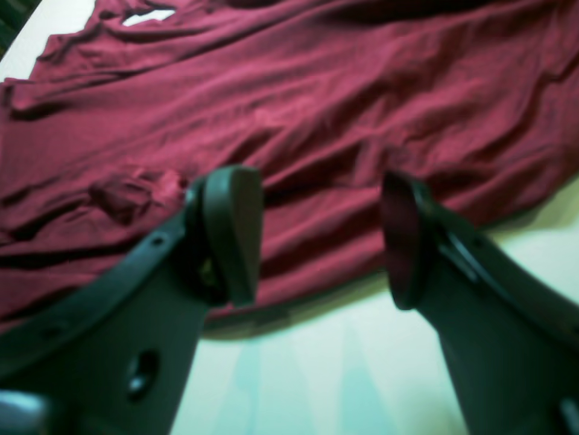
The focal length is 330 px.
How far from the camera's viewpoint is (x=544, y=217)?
0.456ft

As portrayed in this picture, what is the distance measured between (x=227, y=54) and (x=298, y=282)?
226 mm

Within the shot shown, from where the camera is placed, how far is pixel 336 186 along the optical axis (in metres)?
0.193

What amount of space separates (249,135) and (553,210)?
7.24 inches

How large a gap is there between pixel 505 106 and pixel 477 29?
0.214ft

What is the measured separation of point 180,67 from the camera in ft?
1.063

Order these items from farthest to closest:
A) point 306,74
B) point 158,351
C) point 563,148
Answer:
point 306,74
point 563,148
point 158,351

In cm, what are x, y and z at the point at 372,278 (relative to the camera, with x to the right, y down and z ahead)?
(4.2, 3.1, 16.3)

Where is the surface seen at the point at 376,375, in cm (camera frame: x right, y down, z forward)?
(3.9, 7.0, 14.3)

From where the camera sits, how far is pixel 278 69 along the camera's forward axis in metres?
0.261

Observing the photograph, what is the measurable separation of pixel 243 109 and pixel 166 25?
0.193 metres

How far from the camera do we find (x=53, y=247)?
0.257 metres

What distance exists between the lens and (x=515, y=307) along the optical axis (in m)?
0.054

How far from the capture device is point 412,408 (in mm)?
131

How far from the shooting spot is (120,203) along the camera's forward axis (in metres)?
0.240

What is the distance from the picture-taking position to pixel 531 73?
171 millimetres

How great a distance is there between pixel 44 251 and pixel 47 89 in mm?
255

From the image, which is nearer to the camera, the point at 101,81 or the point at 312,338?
the point at 312,338

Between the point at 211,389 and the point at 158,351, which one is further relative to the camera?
the point at 211,389

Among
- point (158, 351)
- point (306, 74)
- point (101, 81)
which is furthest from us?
point (101, 81)

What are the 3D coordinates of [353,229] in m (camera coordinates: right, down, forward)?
(0.034, 0.006, 0.175)

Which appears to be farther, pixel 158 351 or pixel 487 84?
pixel 487 84

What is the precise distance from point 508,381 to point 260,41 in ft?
0.968
